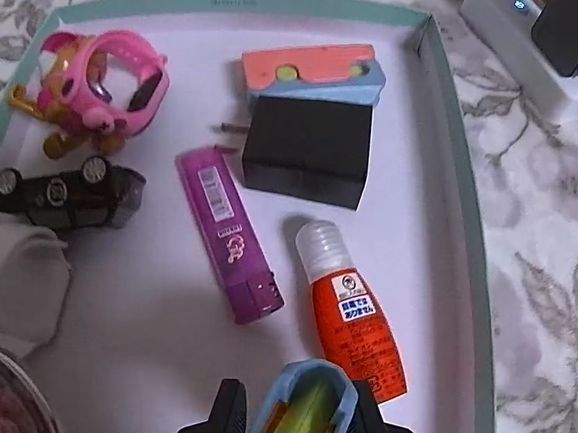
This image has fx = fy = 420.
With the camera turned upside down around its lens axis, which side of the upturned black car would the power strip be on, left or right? left
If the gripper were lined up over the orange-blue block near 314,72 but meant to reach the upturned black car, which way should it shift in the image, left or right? left
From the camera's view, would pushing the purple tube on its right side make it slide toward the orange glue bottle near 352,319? no
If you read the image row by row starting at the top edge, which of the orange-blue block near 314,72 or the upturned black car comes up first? the orange-blue block
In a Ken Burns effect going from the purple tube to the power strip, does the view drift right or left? right
